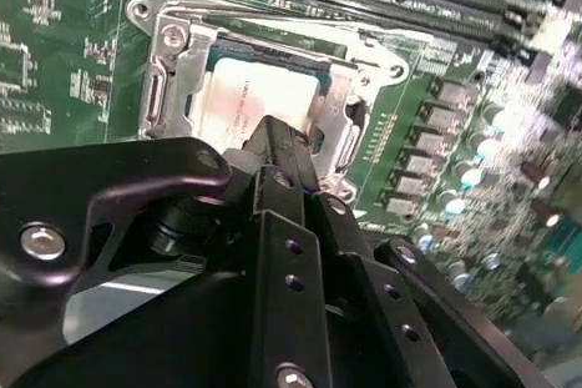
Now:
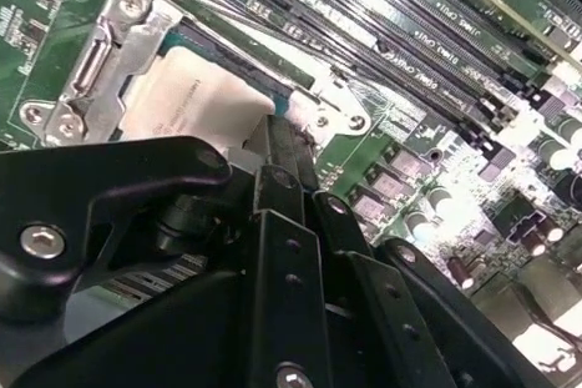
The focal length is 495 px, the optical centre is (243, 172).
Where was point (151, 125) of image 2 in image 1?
[219, 130]
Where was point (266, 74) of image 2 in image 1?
[302, 57]
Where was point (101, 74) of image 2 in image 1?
[165, 101]
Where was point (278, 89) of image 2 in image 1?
[317, 65]
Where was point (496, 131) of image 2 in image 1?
[529, 38]
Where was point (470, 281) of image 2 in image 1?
[546, 179]
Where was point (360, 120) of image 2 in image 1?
[399, 68]
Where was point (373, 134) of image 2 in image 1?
[414, 76]
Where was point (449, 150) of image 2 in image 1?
[489, 68]
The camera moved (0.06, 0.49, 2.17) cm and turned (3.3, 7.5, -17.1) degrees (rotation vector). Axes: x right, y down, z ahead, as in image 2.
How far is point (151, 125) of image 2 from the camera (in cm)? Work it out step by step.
Same point in image 1: (219, 130)
Lens distortion: small
With the camera's turn undone = (219, 130) rotated by (-3.3, -7.5, 17.1) degrees = (164, 143)
Disparity in y = 143 - 125 = 18 px
Pixels from centre = 143 - 172 = -29 px
Depth = (focal length * move down - pixels from centre * move ahead) / disparity = (495 * 0.49 - (-29) * 2.17) / 18 = (242.55 - (-62.93)) / 18 = 305.48 / 18 = 17.0 cm
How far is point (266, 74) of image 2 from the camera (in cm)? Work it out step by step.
Same point in image 1: (302, 57)
Lens distortion: small
With the camera's turn undone = (302, 57) rotated by (-3.3, -7.5, 17.1) degrees = (264, 100)
Disparity in y = 100 - 74 = 26 px
Pixels from centre = 100 - 172 = -72 px
Depth = (focal length * move down - pixels from centre * move ahead) / disparity = (495 * 0.49 - (-72) * 2.17) / 26 = (242.55 - (-156.24)) / 26 = 398.79 / 26 = 15.3 cm
